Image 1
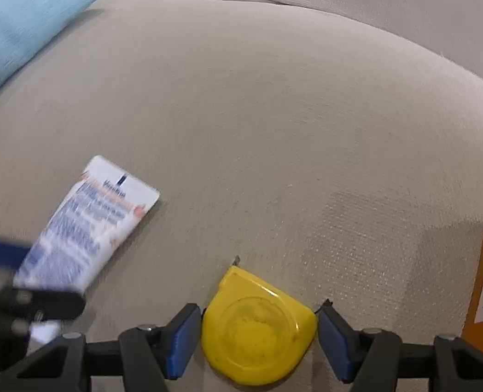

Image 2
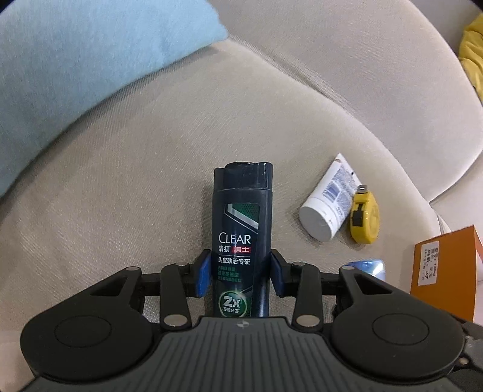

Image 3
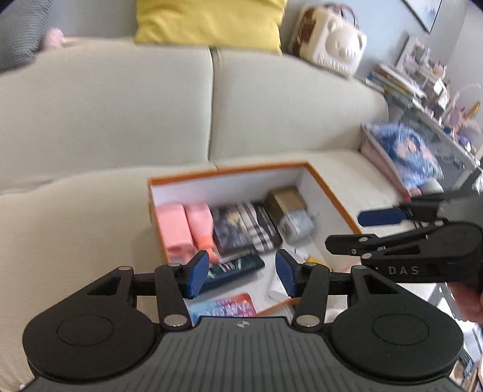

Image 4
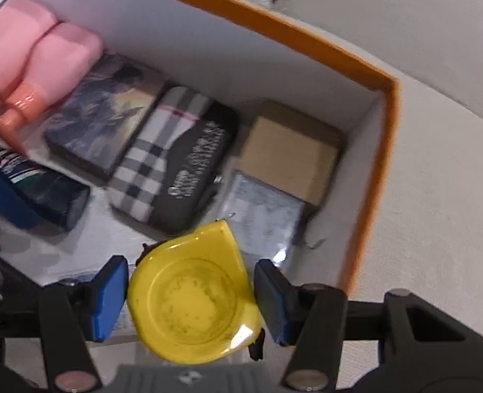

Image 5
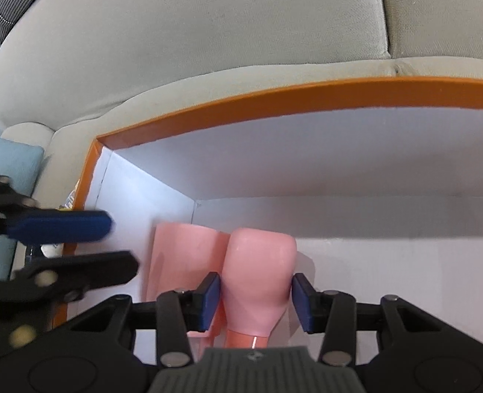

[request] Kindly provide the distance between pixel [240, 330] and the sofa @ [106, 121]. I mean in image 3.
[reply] Best guess: 0.513 m.
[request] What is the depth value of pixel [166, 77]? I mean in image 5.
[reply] Roughly 0.376 m.
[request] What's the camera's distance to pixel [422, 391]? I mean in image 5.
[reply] Its depth is about 0.036 m.
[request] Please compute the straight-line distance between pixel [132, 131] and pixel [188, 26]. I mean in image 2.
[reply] My estimate is 0.125 m.
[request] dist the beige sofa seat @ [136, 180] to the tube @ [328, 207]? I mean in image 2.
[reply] Roughly 0.173 m.
